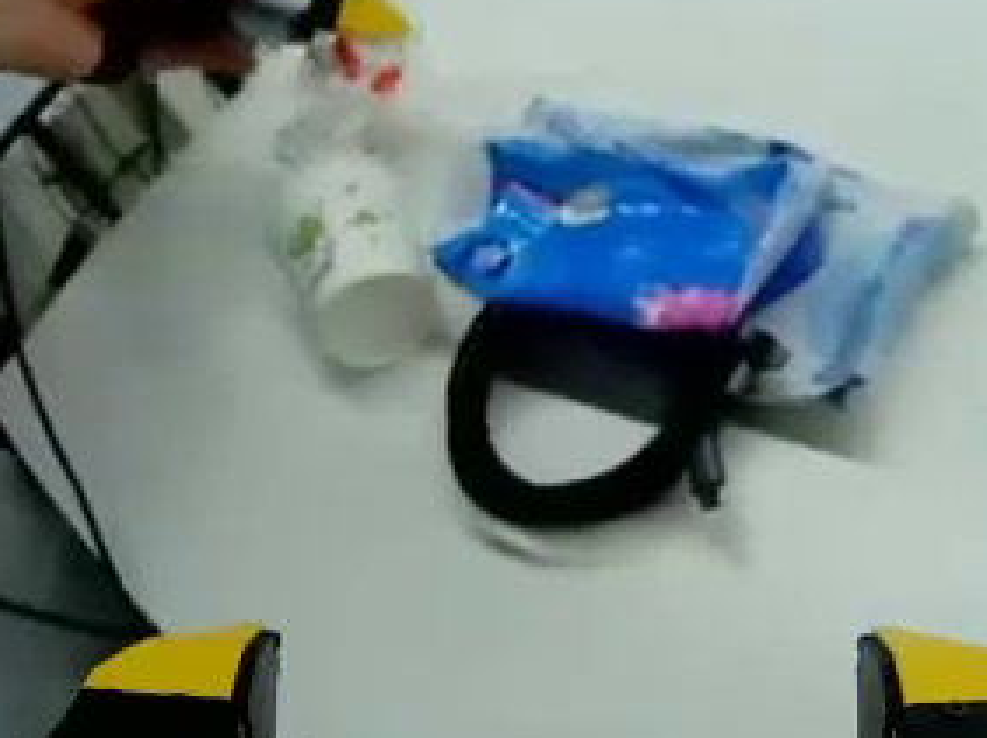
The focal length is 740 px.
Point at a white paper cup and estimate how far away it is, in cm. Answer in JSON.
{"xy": [348, 246], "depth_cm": 30.5}
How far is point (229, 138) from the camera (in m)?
0.59
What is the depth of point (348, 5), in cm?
35.9
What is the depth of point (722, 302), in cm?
23.5
